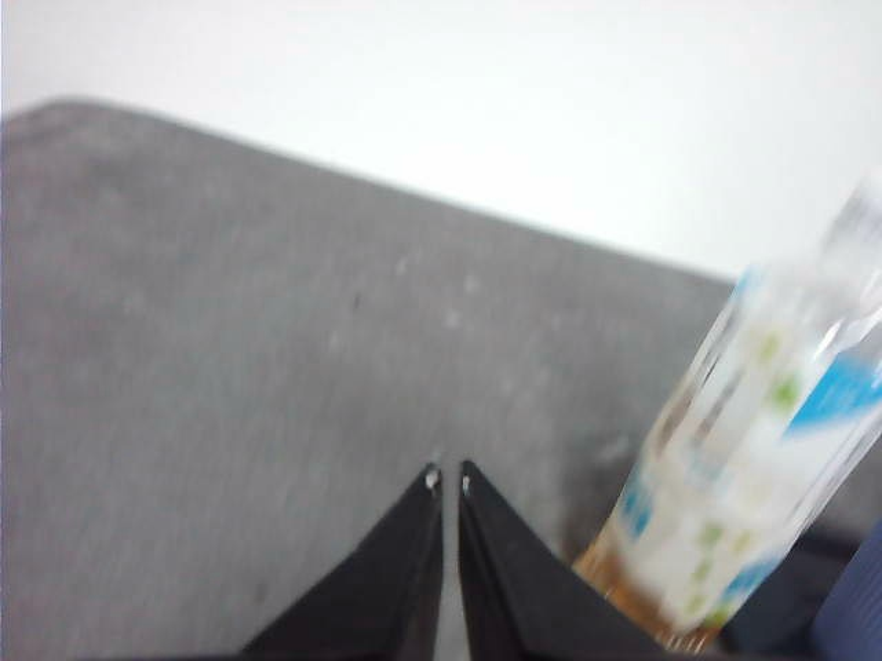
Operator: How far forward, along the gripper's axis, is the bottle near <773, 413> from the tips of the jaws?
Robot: 7.7 cm
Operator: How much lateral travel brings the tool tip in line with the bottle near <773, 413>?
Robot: right 10.3 cm
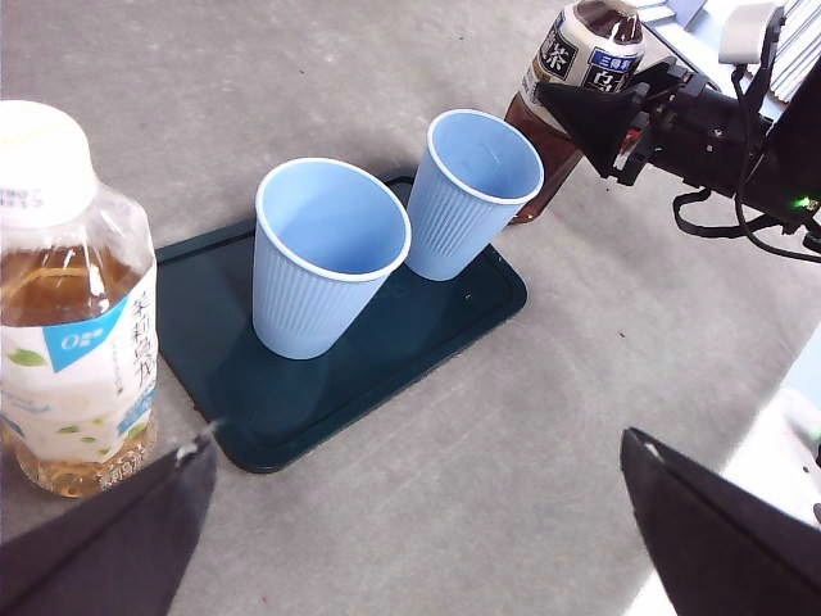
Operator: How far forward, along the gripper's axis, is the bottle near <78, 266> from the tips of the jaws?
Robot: 5.6 cm
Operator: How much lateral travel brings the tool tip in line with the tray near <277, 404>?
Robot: left 8.8 cm
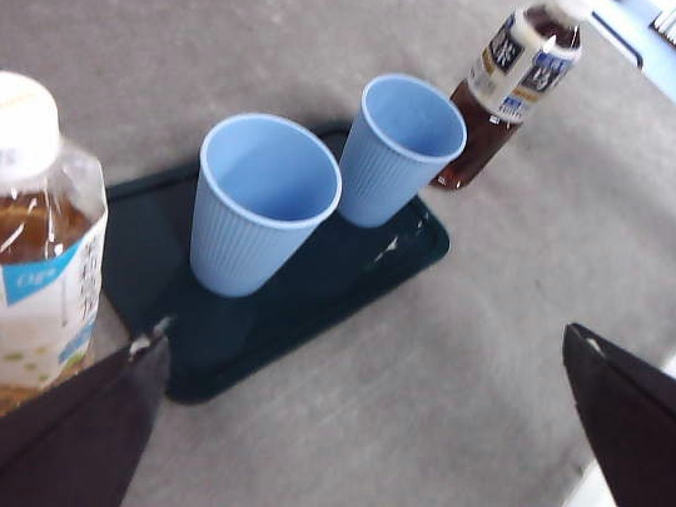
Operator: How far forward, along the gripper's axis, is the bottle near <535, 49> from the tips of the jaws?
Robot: 32.5 cm
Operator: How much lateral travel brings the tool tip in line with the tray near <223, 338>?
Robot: left 9.5 cm
